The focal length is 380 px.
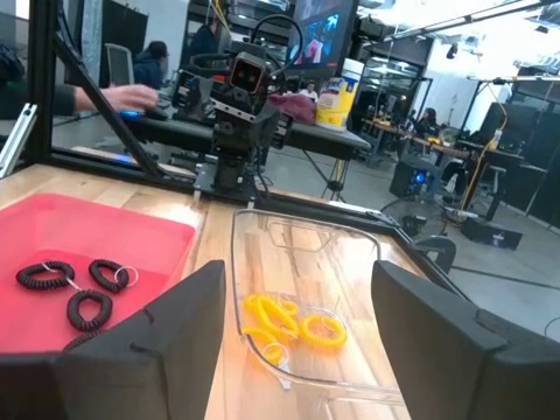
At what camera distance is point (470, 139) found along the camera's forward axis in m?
4.714

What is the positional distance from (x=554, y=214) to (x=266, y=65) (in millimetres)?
5067

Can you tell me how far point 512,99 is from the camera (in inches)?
187.41

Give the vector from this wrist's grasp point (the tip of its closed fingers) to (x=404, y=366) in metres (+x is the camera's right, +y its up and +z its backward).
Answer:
(0.021, -0.017, 0.021)

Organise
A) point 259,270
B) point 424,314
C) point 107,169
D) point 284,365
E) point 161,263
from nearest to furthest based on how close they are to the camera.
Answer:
1. point 424,314
2. point 284,365
3. point 161,263
4. point 259,270
5. point 107,169

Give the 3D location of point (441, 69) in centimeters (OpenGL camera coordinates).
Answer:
(213.5, 186.0, -505.2)

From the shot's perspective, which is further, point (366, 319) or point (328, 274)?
point (328, 274)

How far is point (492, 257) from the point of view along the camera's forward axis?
3733 millimetres

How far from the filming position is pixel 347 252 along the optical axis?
669 millimetres

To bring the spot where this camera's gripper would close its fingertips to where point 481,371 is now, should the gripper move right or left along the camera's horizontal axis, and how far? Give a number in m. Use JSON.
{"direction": "right", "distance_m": 0.026}

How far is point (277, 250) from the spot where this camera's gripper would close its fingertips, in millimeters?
495

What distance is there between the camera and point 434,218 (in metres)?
3.703

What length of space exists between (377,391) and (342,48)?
875mm

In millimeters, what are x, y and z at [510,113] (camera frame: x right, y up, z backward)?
(2824, 1180, -4693)

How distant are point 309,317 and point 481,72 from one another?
215.97 inches

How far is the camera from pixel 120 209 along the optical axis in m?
0.436

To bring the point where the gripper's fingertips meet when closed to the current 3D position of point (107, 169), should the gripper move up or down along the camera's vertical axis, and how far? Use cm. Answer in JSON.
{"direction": "up", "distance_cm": 9.7}

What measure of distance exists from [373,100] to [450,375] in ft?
17.410

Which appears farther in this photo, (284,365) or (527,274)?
(527,274)

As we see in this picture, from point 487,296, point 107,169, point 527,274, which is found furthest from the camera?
point 527,274

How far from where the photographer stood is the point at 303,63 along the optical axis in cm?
122.8

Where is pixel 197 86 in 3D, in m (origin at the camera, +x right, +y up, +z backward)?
(-0.120, 0.179, -0.547)

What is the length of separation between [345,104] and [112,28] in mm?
3769

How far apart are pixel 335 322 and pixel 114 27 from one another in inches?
176.14

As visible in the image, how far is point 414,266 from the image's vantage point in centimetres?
69.4

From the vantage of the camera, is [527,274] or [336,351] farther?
[527,274]

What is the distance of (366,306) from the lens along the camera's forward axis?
50.8 cm
